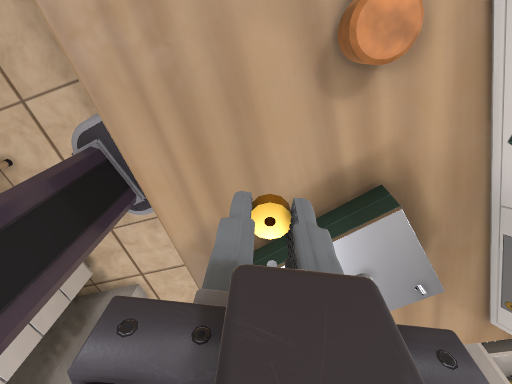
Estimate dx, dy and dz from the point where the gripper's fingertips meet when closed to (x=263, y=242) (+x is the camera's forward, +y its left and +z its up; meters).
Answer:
(0.162, -0.001, -0.049)

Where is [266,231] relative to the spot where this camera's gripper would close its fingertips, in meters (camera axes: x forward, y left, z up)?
(-0.005, 0.002, -0.010)

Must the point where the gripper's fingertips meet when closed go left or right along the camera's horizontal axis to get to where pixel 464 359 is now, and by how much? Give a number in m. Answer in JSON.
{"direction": "right", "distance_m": 0.044}

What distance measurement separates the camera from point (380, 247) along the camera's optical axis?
25.1 centimetres

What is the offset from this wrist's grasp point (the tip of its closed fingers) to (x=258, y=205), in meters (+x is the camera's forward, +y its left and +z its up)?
(-0.013, 0.007, 0.006)

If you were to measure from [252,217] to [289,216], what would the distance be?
21mm

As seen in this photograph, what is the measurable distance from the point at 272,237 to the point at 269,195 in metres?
0.026

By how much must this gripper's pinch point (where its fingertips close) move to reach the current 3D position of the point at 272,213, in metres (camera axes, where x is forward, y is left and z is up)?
(-0.011, -0.001, 0.001)

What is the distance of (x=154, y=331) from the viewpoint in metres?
0.062

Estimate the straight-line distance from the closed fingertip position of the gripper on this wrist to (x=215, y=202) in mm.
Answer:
148

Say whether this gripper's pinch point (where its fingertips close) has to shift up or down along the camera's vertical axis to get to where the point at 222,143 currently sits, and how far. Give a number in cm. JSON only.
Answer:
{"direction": "up", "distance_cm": 6.3}

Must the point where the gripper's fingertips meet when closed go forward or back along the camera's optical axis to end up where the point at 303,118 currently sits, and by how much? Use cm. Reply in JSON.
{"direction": "forward", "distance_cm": 8.9}

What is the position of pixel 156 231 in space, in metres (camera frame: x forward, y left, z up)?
(1.377, 0.532, -0.211)

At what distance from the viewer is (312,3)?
204 millimetres

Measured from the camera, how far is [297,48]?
0.219 meters

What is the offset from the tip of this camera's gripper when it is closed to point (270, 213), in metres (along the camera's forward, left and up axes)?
(-0.011, 0.000, 0.001)

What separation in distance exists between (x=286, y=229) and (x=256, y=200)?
0.025 meters

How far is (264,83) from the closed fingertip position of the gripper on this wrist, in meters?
0.135

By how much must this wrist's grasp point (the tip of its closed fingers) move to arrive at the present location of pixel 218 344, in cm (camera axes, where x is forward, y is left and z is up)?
(-9.7, 1.7, -2.2)

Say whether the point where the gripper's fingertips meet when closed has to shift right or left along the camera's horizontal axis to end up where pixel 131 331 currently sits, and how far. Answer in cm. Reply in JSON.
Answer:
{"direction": "left", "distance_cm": 3.8}
